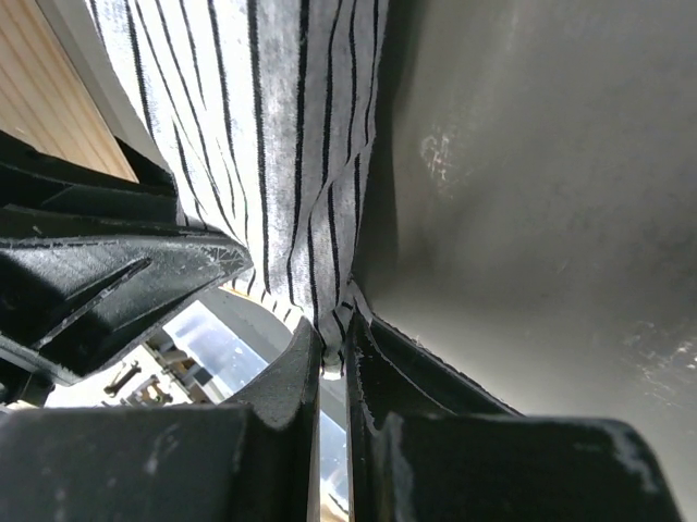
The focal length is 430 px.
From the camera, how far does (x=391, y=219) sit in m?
0.111

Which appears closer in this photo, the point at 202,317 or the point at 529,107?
the point at 529,107

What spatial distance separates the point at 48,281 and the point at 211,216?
66 millimetres

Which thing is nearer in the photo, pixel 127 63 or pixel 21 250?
pixel 127 63

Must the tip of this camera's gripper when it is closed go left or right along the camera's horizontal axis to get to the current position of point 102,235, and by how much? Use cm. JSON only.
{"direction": "left", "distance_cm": 7.6}

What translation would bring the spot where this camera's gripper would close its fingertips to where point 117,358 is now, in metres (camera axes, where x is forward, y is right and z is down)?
(0.014, -0.085, 0.016)

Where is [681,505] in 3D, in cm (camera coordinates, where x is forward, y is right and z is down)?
(10.4, 8.2, 5.9)

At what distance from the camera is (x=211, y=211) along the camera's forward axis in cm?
12.5

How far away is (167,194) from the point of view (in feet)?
0.535

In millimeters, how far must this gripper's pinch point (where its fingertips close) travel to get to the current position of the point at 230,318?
178

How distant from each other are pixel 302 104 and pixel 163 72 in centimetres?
3.4

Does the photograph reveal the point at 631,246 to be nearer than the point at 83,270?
Yes

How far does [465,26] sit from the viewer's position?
0.066m

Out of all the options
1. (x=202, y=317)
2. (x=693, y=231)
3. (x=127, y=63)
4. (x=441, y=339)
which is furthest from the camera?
(x=202, y=317)

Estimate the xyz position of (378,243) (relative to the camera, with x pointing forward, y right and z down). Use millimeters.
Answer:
(123, 9, -6)

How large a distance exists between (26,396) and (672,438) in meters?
0.192

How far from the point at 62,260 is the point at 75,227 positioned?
0.043 ft

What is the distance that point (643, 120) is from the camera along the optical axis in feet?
0.188

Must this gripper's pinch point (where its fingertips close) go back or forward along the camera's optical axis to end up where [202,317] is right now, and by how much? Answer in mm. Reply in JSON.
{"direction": "forward", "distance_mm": 240}

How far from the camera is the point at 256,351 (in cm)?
32.0

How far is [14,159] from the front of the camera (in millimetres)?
147

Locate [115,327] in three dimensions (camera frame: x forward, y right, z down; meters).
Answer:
(0.163, -0.089, 0.024)

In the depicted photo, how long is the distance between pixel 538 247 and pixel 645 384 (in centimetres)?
3.7

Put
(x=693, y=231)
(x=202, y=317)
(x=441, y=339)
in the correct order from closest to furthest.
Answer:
(x=693, y=231) → (x=441, y=339) → (x=202, y=317)

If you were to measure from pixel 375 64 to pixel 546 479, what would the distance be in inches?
2.83

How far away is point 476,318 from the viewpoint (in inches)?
4.46

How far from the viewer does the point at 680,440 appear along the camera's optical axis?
9.0 centimetres
